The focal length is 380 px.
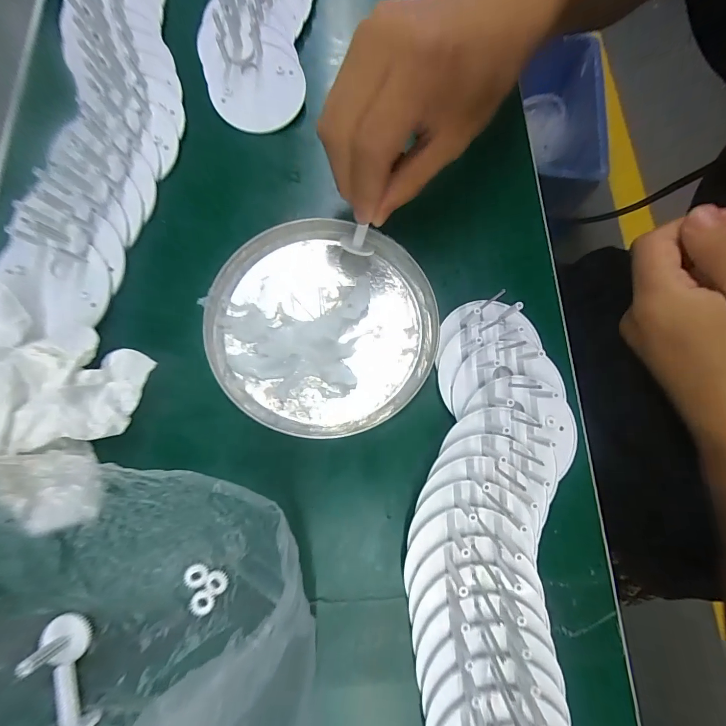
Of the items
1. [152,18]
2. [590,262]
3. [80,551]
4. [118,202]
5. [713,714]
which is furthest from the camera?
[713,714]

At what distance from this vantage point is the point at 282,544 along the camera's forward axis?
150mm

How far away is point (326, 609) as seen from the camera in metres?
0.185

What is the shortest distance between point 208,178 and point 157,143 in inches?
1.37

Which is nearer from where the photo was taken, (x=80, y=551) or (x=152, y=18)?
(x=80, y=551)

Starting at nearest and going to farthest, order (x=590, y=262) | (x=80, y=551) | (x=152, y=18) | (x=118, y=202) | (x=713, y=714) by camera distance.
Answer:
1. (x=80, y=551)
2. (x=118, y=202)
3. (x=152, y=18)
4. (x=590, y=262)
5. (x=713, y=714)

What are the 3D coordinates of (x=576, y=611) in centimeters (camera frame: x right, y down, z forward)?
(10.7, 12.4, 19.2)

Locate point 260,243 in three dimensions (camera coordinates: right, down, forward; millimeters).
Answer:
(-61, -71, 228)

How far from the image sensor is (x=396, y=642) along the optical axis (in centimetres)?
18.3

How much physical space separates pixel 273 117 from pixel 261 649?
0.290 m

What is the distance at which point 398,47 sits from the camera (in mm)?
151

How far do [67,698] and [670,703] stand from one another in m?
1.088

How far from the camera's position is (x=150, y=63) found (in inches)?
9.83

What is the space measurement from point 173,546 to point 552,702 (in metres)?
0.184

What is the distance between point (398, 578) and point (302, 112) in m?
0.295

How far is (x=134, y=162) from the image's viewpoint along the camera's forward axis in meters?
0.230

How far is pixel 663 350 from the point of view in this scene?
18.1cm

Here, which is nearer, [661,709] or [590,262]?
[590,262]

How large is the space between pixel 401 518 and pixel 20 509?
0.168 meters

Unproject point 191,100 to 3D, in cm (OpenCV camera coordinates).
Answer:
(-11.2, -17.2, 25.2)

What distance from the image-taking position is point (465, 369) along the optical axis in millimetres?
212

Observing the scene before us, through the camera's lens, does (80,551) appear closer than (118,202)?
Yes

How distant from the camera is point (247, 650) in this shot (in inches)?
4.38
